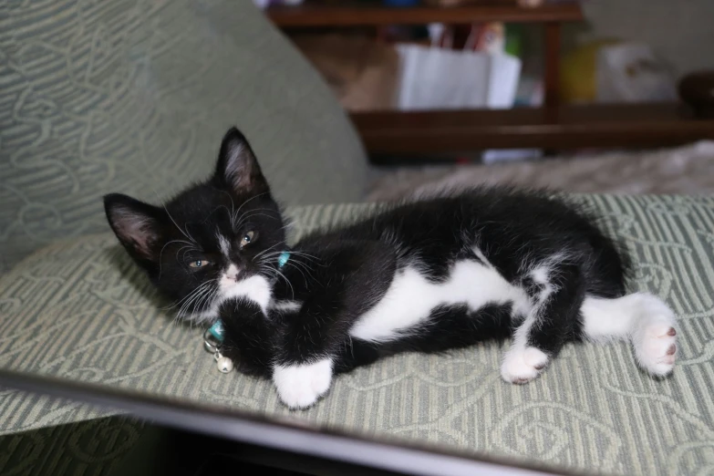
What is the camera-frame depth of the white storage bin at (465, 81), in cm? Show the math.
Opposite edges: (398, 76), (519, 76)
Physical size across the view: about 12.5 cm
Size in pixels = 519 - 398 = 121 px
Focal length: about 1170 px
Distance from the camera = focal length * physical size / size in pixels = 1170 * 12.5 / 121 = 120.9 cm
